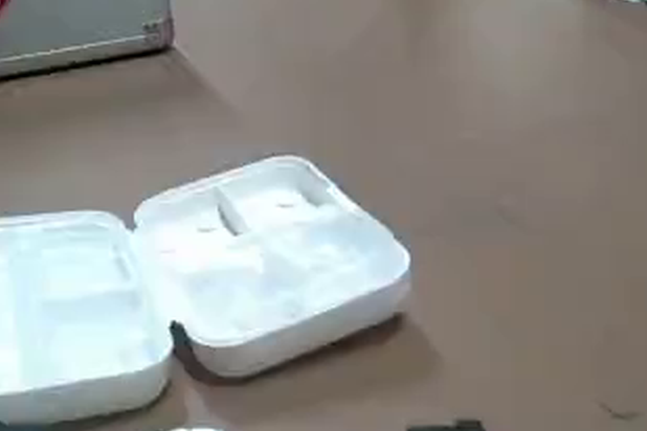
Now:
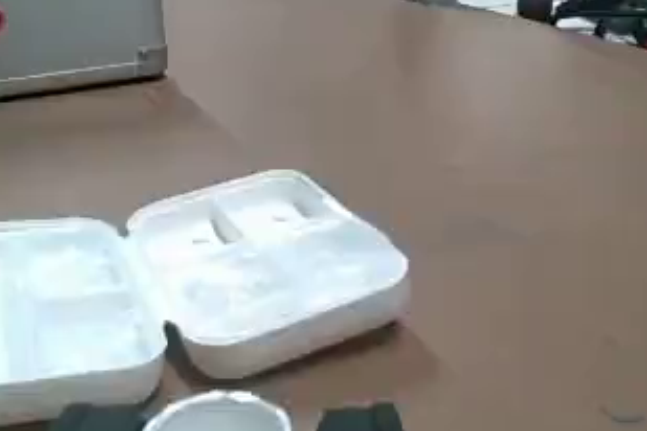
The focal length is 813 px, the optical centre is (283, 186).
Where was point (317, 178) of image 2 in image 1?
[321, 166]
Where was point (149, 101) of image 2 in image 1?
[156, 75]
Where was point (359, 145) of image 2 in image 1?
[365, 121]
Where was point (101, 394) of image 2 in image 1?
[107, 398]
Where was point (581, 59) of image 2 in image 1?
[591, 22]
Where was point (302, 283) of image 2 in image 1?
[306, 279]
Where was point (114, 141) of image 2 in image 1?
[121, 121]
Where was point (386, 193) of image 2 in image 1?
[392, 174]
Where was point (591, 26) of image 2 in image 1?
out of view
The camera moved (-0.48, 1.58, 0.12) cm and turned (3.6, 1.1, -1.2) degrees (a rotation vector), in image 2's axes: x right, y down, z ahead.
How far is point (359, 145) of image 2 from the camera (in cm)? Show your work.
Same point in image 1: (365, 121)
Lens distortion: small
With the camera's turn undone = (365, 121) rotated by (-3.6, -1.1, 1.2) degrees = (350, 174)
Shift in y = 174 − 145 = 29 px
Pixels from centre = 174 − 186 = -12 px
Depth = (focal length × move down − pixels from centre × move ahead) ÷ shift = (813 × 1.58 − (-12) × 0.12) ÷ 29 = (1284.54 − (-1.44)) ÷ 29 = 1285.98 ÷ 29 = 44.3 cm
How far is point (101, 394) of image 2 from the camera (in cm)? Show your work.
Same point in image 1: (107, 398)
Lens distortion: small
With the camera's turn undone = (107, 398) rotated by (-3.6, -1.1, 1.2) degrees = (82, 451)
Shift in y = 451 − 394 = 57 px
Pixels from centre = 451 − 186 = 265 px
Depth = (focal length × move down − pixels from centre × move ahead) ÷ shift = (813 × 1.58 − 265 × 0.12) ÷ 57 = (1284.54 − 31.8) ÷ 57 = 1252.74 ÷ 57 = 22.0 cm
